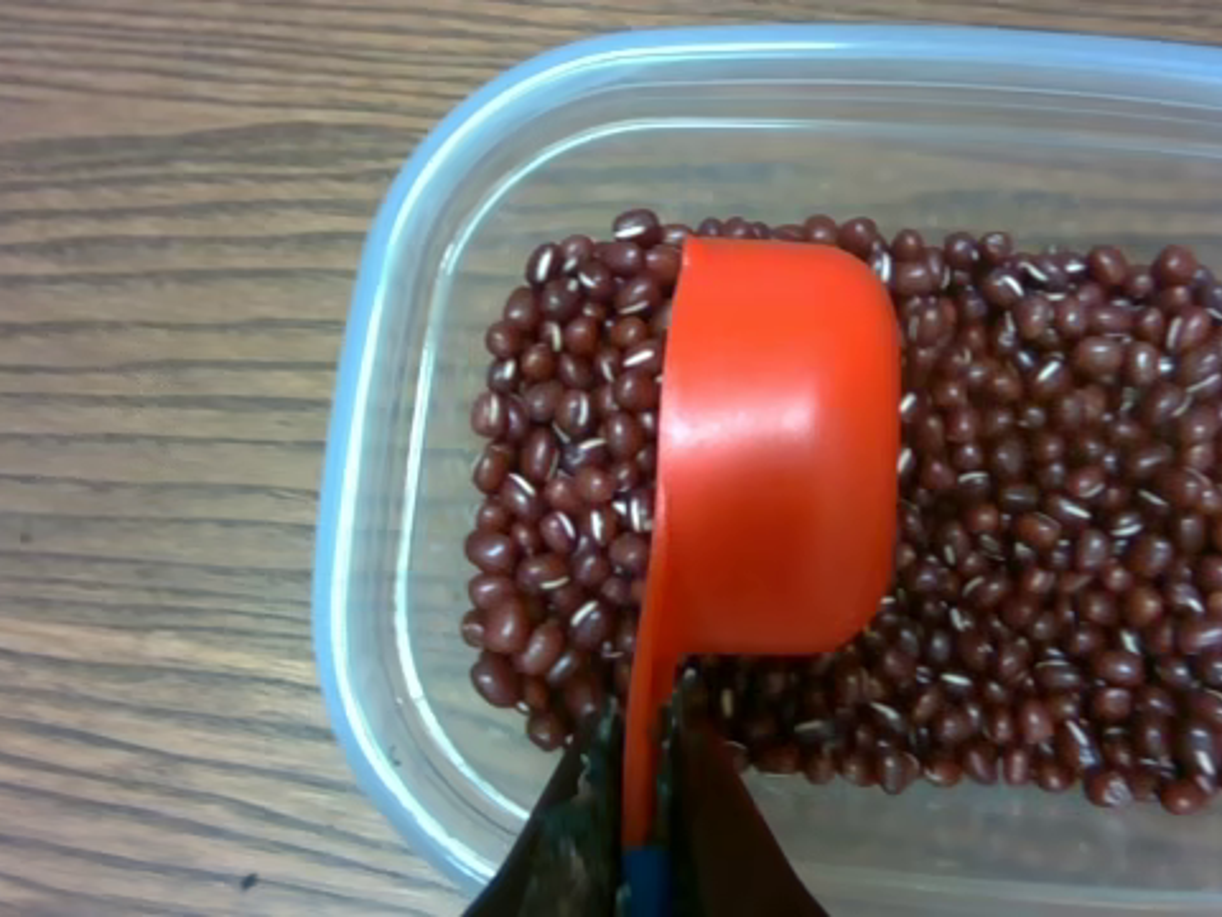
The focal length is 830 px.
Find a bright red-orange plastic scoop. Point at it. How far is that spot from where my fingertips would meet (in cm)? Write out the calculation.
Where the fingertips would meet: at (663, 757), depth ≈ 9.5 cm
Bright red-orange plastic scoop: at (777, 449), depth ≈ 9.8 cm
Ahead = object depth - fingertip depth = 9.8 - 9.5 = 0.3 cm
Right of the fingertips ≈ 1.3 cm
Down from the fingertips ≈ -3.5 cm
Total distance = √(ahead² + right² + down²) = √(0.3² + 1.3² + (-3.5)²) = 3.7 cm
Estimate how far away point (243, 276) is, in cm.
18.6
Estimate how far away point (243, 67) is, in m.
0.195
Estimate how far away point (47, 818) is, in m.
0.169
